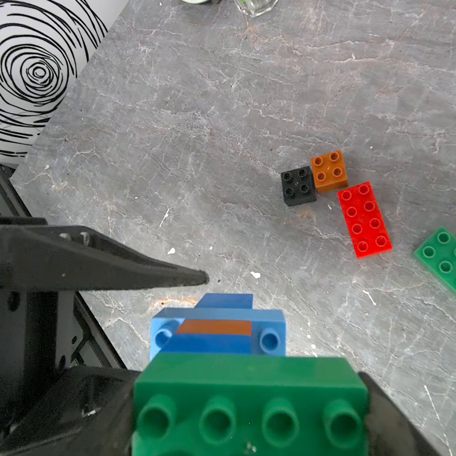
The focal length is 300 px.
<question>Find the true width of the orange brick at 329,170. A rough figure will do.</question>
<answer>3 cm.</answer>
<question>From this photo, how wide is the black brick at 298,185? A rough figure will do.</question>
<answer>3 cm.</answer>
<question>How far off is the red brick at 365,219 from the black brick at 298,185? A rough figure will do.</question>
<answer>7 cm.</answer>
